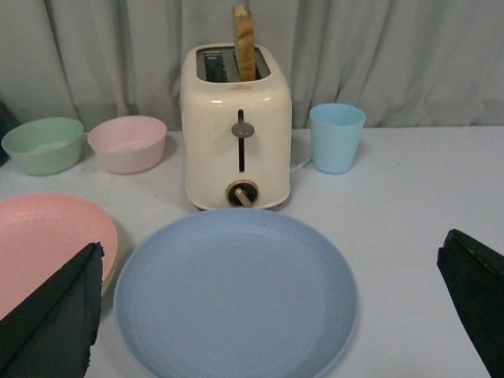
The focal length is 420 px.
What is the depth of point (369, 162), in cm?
62.4
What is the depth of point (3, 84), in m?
0.663
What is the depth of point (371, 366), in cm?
34.6
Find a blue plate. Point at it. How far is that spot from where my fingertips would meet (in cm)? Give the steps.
Where the fingertips would meet: pixel (253, 245), depth ≈ 10.0 cm
Blue plate: pixel (235, 302), depth ≈ 40.1 cm
Forward = object depth − fingertip depth = 40.1 − 10.0 = 30.1 cm
Right of the fingertips ≈ 0.6 cm
Down from the fingertips ≈ 12.4 cm
Distance = √(forward² + right² + down²) = √(30.1² + 0.6² + 12.4²) = 32.6 cm
